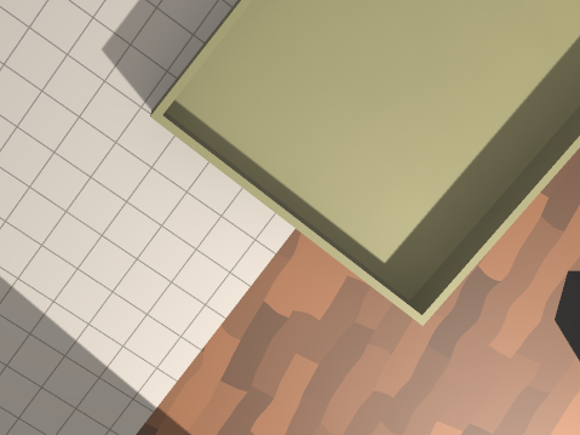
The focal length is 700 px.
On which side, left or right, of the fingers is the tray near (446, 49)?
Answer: The tray near (446, 49)? right.
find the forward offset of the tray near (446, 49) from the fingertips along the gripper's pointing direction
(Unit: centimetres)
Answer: Still 23.1 cm.
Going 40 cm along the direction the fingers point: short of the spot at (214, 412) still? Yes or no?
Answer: No.
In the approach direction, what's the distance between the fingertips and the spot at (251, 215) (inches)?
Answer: Roughly 8.1 in.
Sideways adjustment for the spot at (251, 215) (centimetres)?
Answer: I'd say 1.5 cm right.
